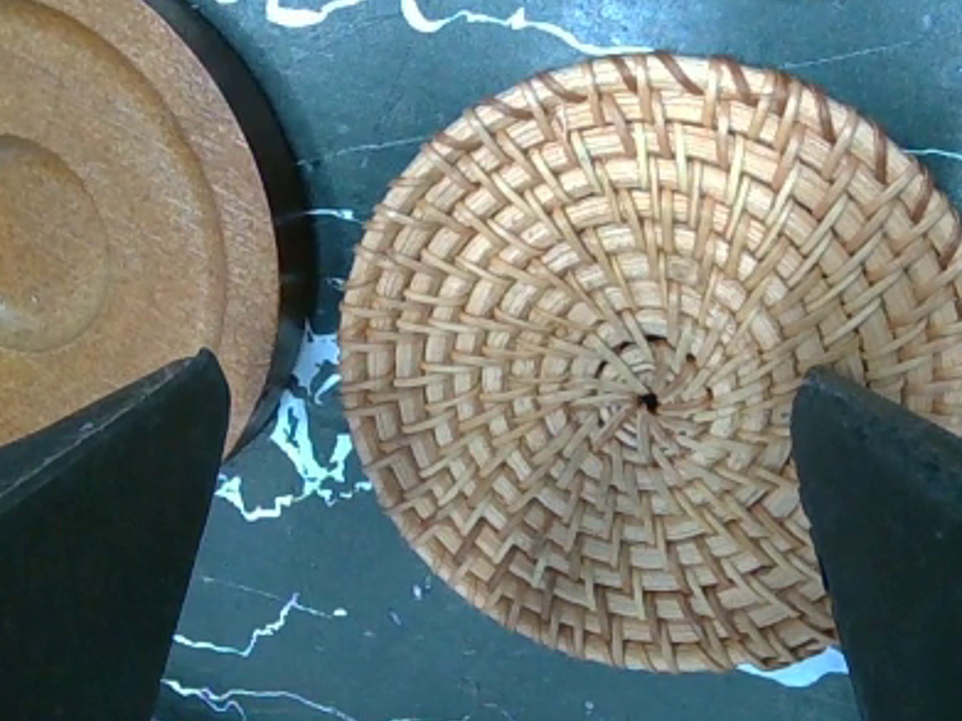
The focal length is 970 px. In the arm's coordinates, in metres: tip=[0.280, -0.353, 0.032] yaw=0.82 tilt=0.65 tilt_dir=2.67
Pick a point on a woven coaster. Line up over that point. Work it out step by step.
Woven coaster: pixel (601, 284)
Going straight down, the gripper lands at: (506, 385)
Gap right in the image ≈ 0.015 m
Gap up in the image ≈ 0.018 m
Image right, in the arm's axes = (cos(yaw), sin(yaw)) = (cos(0.82), sin(0.82)) = (0.682, 0.731)
Image up, in the arm's axes = (-sin(yaw), cos(yaw)) = (-0.731, 0.682)
Move = gap right × image right + gap up × image up = 0.015 × (0.682, 0.731) + 0.018 × (-0.731, 0.682) = (-0.003, 0.023) m
New position = tip + move = (0.280, -0.353) + (-0.003, 0.023) = (0.277, -0.330) m
Distance to move = √((-0.003)² + 0.023²) = 0.023 m
Lined up before the move (within 0.02 m)? 0.023 ≥ 0.02, so no
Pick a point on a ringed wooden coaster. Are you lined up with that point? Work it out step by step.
Ringed wooden coaster: pixel (18, 210)
Going straight down, the gripper lands at: (506, 385)
Gap right in the image ≈ -0.093 m
Gap up in the image ≈ 0.022 m
Image right, in the arm's axes = (cos(yaw), sin(yaw)) = (cos(0.82), sin(0.82)) = (0.682, 0.731)
Image up, in the arm's axes = (-sin(yaw), cos(yaw)) = (-0.731, 0.682)
Move = gap right × image right + gap up × image up = -0.093 × (0.682, 0.731) + 0.022 × (-0.731, 0.682) = (-0.080, -0.053) m
New position = tip + move = (0.280, -0.353) + (-0.080, -0.053) = (0.200, -0.406) m
Distance to move = √((-0.080)² + (-0.053)²) = 0.096 m
Lined up (within 0.02 m)? 0.096 ≥ 0.02, so no
